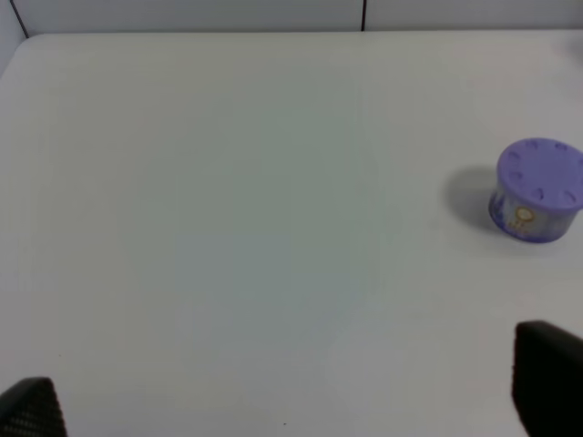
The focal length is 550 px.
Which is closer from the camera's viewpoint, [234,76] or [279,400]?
[279,400]

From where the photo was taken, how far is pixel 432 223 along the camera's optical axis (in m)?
0.457

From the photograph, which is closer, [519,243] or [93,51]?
[519,243]

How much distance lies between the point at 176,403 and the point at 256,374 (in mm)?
54

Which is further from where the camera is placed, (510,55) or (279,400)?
(510,55)

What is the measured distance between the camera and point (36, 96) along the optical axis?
1.897 feet

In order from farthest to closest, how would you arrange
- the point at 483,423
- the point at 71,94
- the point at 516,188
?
the point at 71,94, the point at 516,188, the point at 483,423

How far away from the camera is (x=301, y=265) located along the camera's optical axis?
42.9 centimetres

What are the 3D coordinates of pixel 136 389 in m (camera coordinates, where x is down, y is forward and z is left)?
(0.113, 0.364, 0.100)

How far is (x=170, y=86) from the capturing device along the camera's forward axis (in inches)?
23.15

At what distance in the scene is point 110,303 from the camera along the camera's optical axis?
40.8 cm

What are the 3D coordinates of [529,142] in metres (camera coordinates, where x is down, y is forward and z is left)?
(-0.056, 0.433, -0.185)

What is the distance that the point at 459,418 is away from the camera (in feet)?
1.142

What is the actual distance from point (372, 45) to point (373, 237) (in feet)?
0.931

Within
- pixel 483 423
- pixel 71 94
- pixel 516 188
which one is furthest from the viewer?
pixel 71 94

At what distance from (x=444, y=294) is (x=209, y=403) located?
185 mm

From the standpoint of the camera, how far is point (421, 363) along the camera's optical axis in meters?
0.373

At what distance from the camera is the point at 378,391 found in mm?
360

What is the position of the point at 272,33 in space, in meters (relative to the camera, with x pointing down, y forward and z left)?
(-0.214, 0.656, 0.021)

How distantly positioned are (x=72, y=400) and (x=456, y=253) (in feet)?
0.967

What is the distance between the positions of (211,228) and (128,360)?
12.5 cm

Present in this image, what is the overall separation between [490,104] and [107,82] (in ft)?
1.307

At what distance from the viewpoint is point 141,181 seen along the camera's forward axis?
19.40 inches
